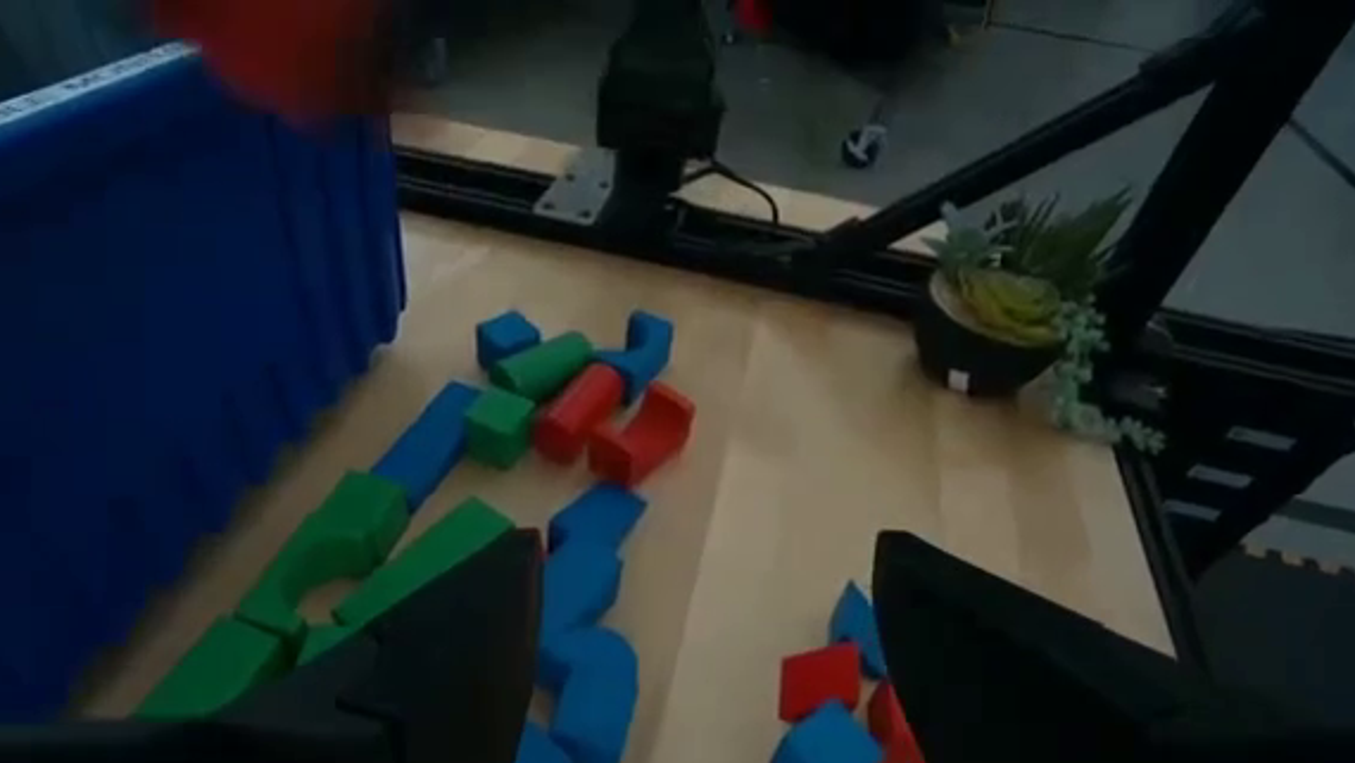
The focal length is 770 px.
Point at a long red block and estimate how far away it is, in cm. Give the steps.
Position in the image: (583, 405)
Edges: (545, 453), (611, 369)
Size in the image = √((611 − 545)² + (453 − 369)²) = 107 px
Actual size ≈ 6.6 cm
Depth = focal length × actual size / size in the image = 770 × 6.6 / 107 = 47.5 cm
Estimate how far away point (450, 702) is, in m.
0.069
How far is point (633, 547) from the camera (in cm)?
40.6
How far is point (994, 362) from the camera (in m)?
0.497
